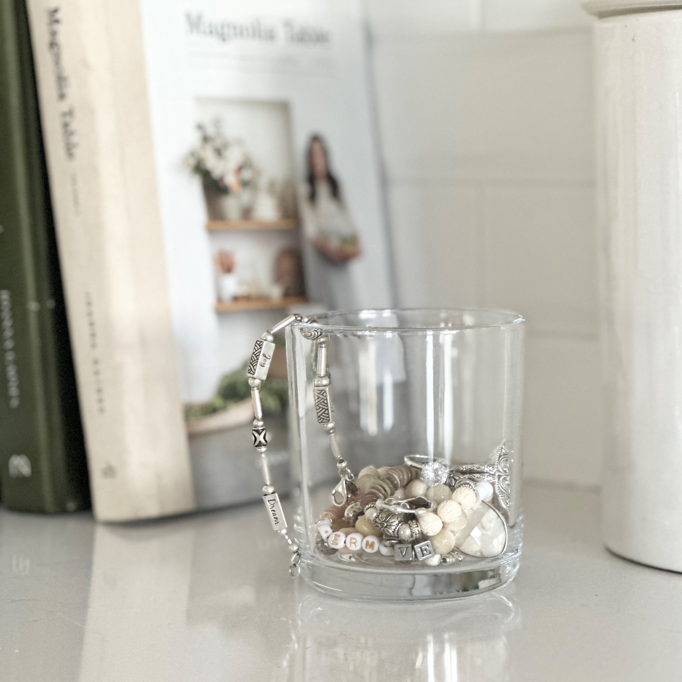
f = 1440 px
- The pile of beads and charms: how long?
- 6.2 cm
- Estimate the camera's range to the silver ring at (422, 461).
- 50.8 cm
